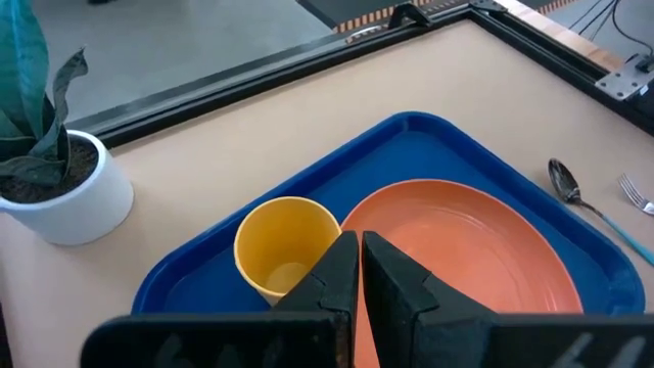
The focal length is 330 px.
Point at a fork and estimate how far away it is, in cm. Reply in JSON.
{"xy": [627, 185], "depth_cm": 49.4}
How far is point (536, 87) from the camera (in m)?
0.641
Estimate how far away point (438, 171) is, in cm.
48.6
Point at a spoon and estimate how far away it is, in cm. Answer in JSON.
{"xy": [566, 187], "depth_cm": 44.8}
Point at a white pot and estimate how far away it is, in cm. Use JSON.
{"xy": [72, 219], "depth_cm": 35.8}
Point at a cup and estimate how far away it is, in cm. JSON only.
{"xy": [289, 230], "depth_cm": 33.0}
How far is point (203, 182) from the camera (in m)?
0.451
